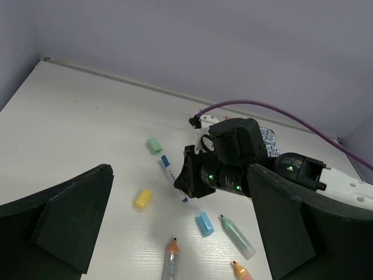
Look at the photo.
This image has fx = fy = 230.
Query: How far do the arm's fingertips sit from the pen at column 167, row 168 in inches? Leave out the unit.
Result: 15.7
